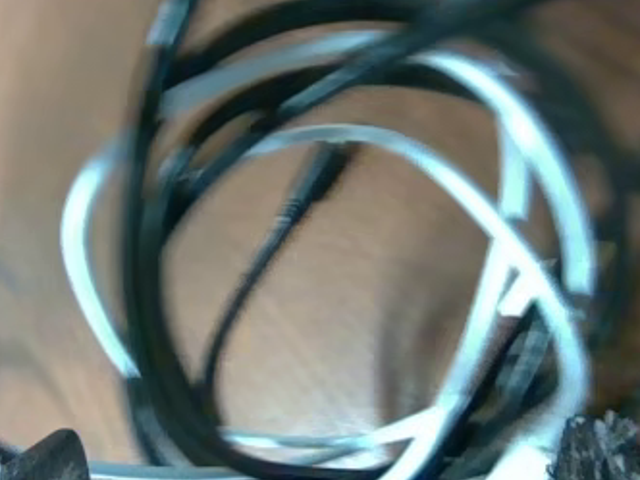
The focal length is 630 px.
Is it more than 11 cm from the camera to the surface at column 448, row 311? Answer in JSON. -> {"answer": true}
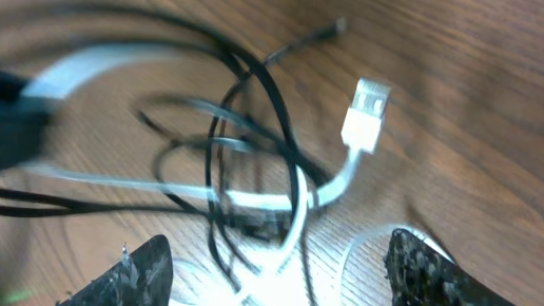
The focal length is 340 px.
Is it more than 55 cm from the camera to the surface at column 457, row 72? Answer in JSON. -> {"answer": false}
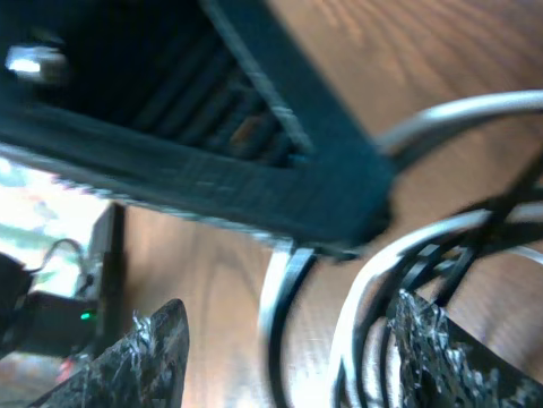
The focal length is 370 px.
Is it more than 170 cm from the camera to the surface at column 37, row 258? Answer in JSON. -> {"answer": false}
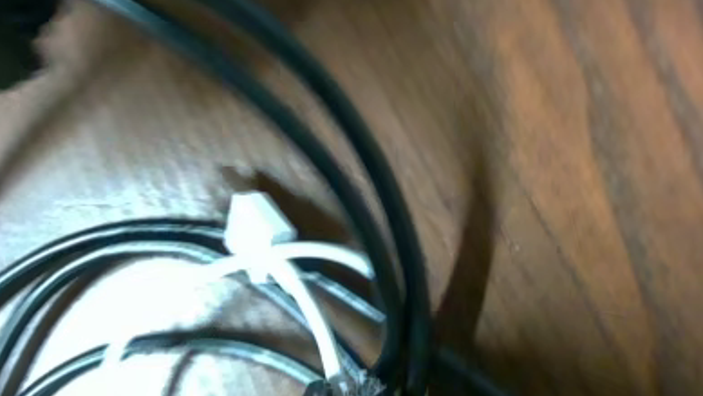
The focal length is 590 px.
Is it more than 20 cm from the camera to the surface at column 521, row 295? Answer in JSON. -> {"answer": false}
